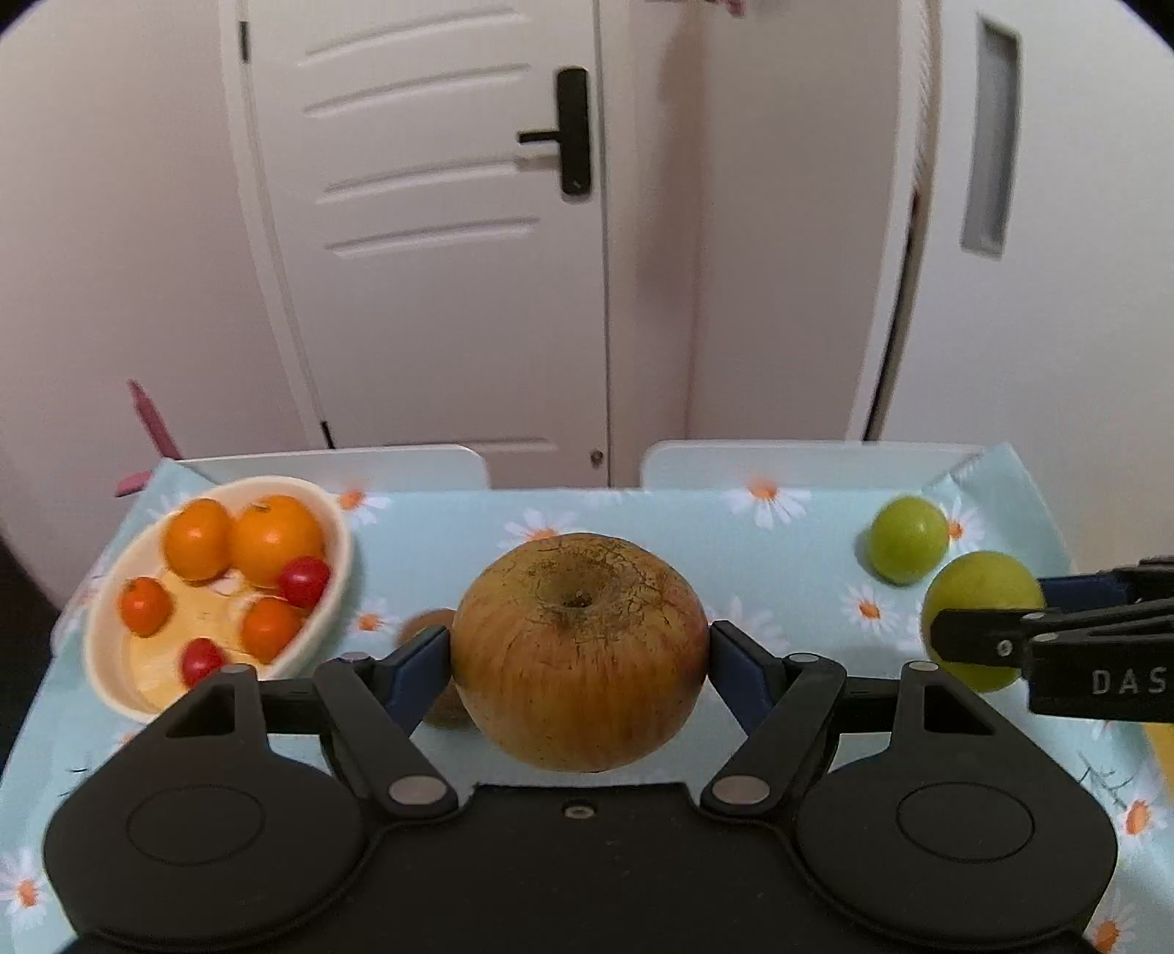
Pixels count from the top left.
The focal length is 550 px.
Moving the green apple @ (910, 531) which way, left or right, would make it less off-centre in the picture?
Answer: Left
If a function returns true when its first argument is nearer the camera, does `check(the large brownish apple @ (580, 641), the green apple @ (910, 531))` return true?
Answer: Yes
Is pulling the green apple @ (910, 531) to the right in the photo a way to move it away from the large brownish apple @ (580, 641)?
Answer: Yes
